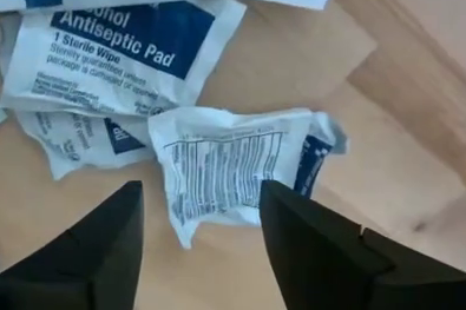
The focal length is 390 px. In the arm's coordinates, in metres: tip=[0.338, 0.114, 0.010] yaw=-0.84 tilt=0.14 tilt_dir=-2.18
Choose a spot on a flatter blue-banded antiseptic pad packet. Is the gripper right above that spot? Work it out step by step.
Flatter blue-banded antiseptic pad packet: pixel (118, 55)
Going straight down, the gripper lands at: (209, 177)
Error right in the picture ≈ -0.026 m
Error up in the picture ≈ 0.038 m
Picture right, in the arm's axes = (cos(yaw), sin(yaw)) = (cos(-0.84), sin(-0.84)) = (0.667, -0.745)
Picture up, in the arm's axes = (-sin(yaw), cos(yaw)) = (0.745, 0.667)
Move = error right × picture right + error up × picture up = -0.026 × (0.667, -0.745) + 0.038 × (0.745, 0.667) = (0.011, 0.045) m
Goal = tip + move = (0.338, 0.114) + (0.011, 0.045) = (0.349, 0.159) m
Length of the move = √(0.011² + 0.045²) = 0.046 m
Lined up (within 0.02 m)? 0.046 ≥ 0.02, so no
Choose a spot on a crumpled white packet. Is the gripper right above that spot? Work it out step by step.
Crumpled white packet: pixel (238, 165)
Going straight down, the gripper lands at: (209, 177)
Error right in the picture ≈ 0.008 m
Error up in the picture ≈ 0.003 m
Picture right, in the arm's axes = (cos(yaw), sin(yaw)) = (cos(-0.84), sin(-0.84)) = (0.667, -0.745)
Picture up, in the arm's axes = (-sin(yaw), cos(yaw)) = (0.745, 0.667)
Move = error right × picture right + error up × picture up = 0.008 × (0.667, -0.745) + 0.003 × (0.745, 0.667) = (0.008, -0.004) m
Goal = tip + move = (0.338, 0.114) + (0.008, -0.004) = (0.346, 0.110) m
Length of the move = √(0.008² + (-0.004)²) = 0.009 m
Lined up (within 0.02 m)? 0.009 < 0.02, so yes
